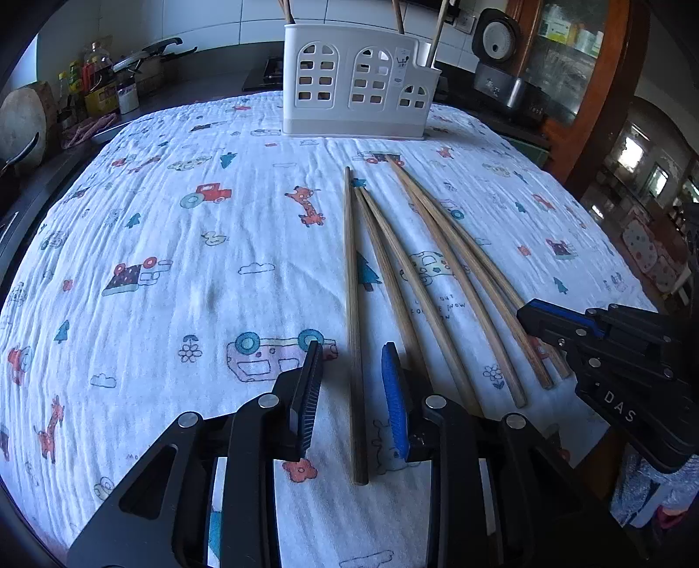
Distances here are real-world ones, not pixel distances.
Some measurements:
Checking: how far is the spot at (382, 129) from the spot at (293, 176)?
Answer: 156 millimetres
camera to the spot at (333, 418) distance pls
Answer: 109 millimetres
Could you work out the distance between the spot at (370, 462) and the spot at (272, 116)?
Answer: 417 millimetres
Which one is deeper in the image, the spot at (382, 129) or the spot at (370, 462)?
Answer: The spot at (382, 129)
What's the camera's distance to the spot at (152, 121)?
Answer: 331 millimetres
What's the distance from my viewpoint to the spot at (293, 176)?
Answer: 221 millimetres
